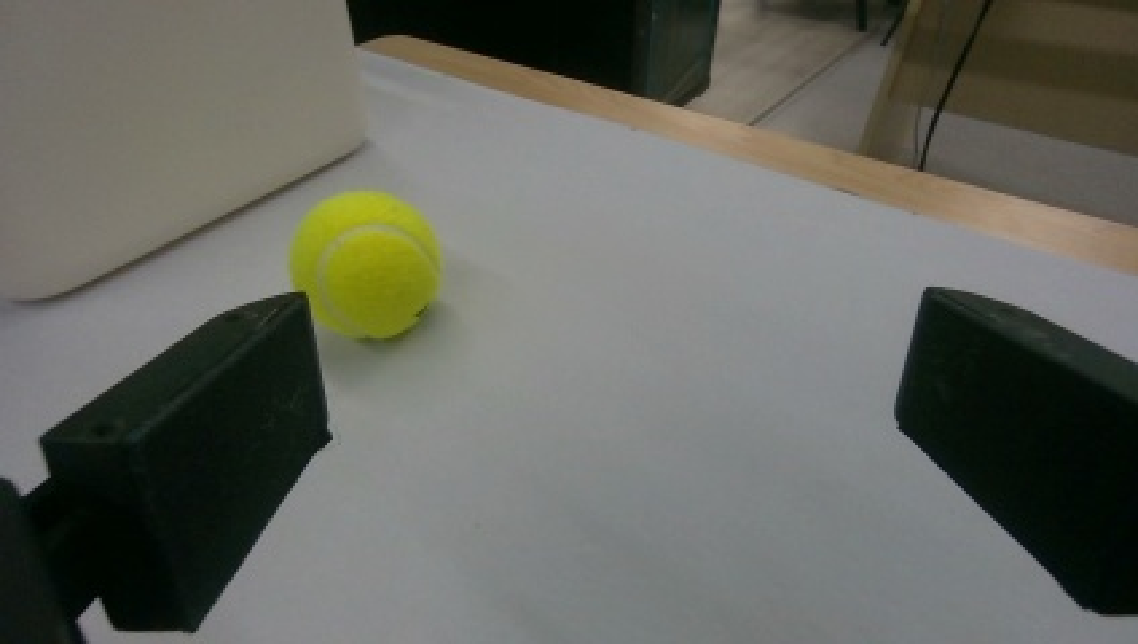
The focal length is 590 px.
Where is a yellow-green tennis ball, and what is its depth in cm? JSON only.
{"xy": [366, 258], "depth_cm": 23.8}
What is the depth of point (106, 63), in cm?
27.0
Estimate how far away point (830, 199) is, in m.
0.371
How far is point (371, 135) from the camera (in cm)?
44.2
